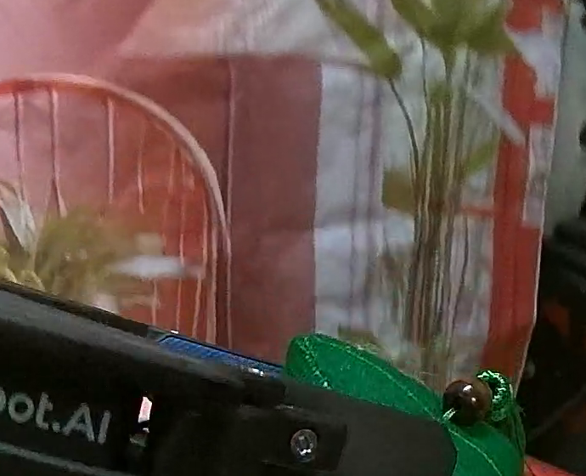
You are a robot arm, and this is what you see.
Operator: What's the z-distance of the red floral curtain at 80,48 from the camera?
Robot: Looks like 22.2 inches.
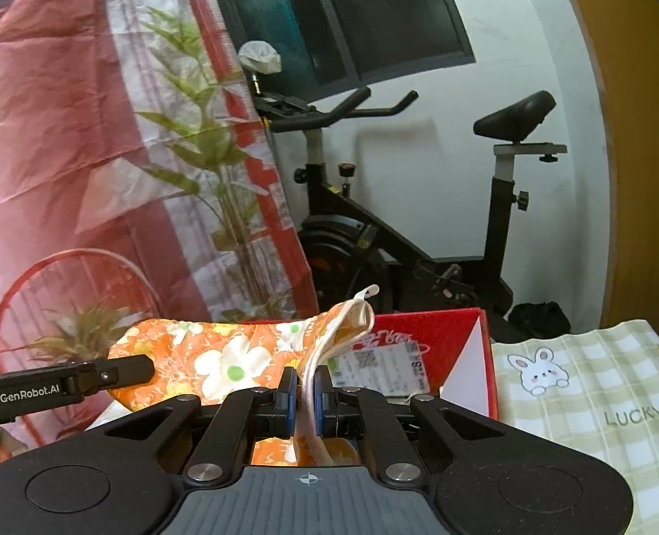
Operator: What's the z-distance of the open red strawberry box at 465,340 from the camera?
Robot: Looks like 13.1 inches.
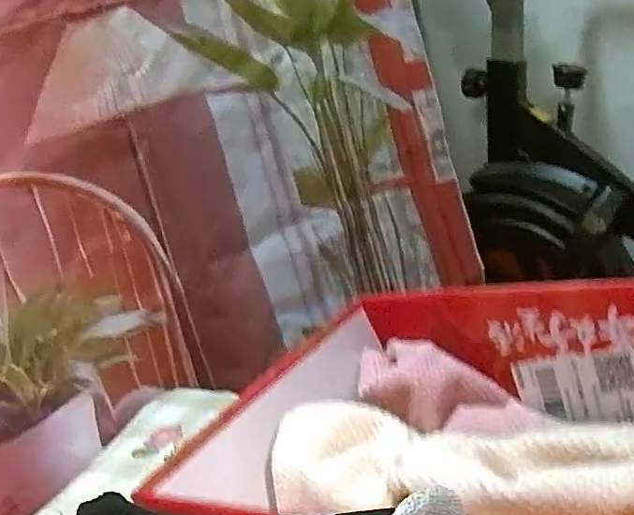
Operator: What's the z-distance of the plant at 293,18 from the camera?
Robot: Looks like 35.6 inches.
